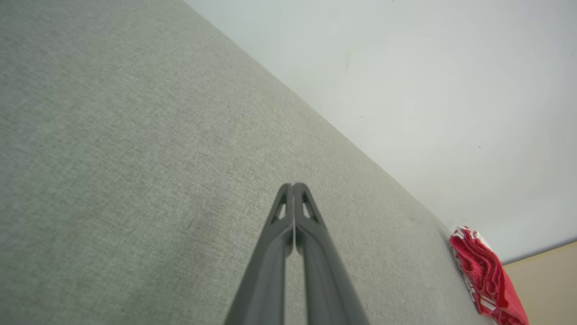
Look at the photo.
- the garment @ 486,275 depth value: 37.5 centimetres
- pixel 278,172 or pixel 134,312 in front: pixel 134,312
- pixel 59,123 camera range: 11.6 centimetres
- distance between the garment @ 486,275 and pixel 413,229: 18.1 centimetres
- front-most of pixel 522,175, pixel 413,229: pixel 413,229
